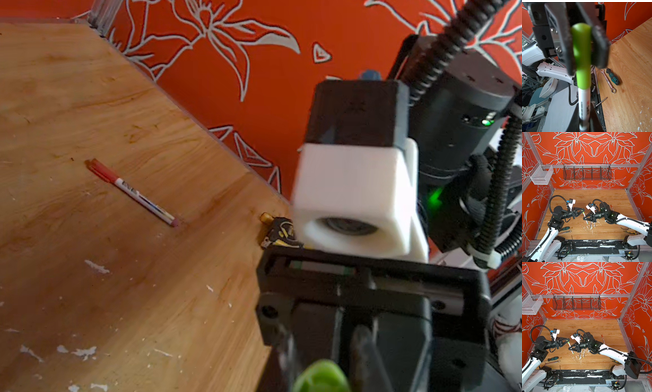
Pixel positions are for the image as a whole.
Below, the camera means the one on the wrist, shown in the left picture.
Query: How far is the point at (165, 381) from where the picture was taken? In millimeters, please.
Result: 435
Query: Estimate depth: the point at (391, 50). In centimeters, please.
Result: 68.5
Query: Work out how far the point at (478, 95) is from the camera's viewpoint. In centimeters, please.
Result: 16.6
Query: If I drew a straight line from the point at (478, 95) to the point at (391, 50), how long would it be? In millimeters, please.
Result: 584
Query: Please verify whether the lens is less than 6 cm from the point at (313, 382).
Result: No.
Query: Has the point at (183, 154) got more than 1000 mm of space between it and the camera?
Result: No.
